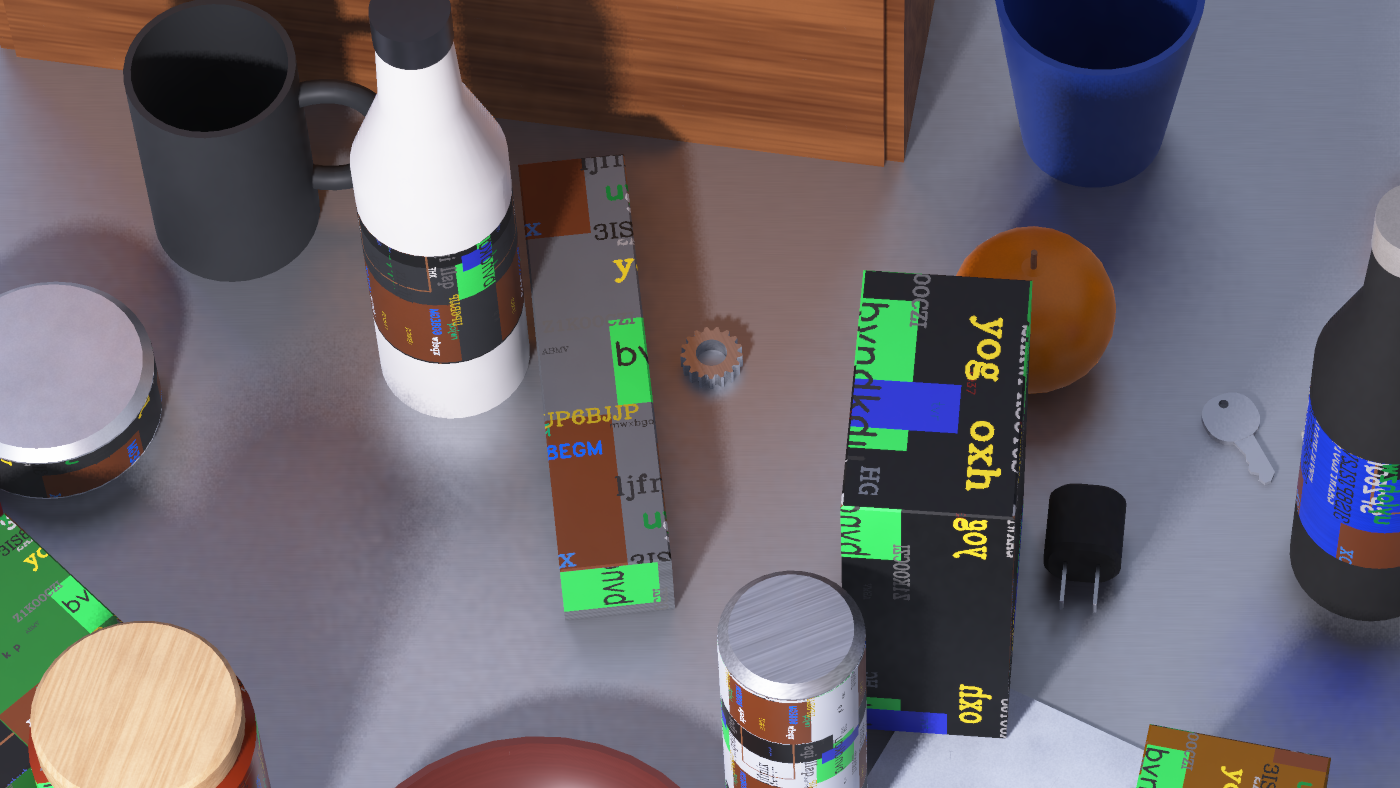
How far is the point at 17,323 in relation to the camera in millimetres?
2035

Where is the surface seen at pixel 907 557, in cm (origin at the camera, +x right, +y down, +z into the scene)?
(7.5, 5.9, 185.1)

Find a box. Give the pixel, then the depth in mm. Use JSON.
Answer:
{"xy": [937, 496], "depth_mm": 1827}

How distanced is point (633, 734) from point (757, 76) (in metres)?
0.281

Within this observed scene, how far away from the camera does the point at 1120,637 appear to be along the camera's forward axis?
1.983 meters

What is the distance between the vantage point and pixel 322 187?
207.9cm

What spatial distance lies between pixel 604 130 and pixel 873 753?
1.020ft

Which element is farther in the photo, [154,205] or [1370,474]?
[154,205]

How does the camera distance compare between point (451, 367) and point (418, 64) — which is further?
point (451, 367)

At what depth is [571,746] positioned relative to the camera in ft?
6.322

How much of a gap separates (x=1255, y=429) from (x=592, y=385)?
262mm

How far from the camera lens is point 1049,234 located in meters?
2.017

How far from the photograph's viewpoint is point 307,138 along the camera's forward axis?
2058 mm

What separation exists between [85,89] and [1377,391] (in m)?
0.587

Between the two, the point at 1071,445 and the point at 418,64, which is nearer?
the point at 418,64

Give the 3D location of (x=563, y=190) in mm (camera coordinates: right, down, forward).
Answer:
(-55, -81, 2057)

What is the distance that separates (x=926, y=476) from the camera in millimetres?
1832

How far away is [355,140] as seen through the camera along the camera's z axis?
1943 mm

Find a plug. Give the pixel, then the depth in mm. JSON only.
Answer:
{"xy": [1084, 535], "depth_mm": 1975}
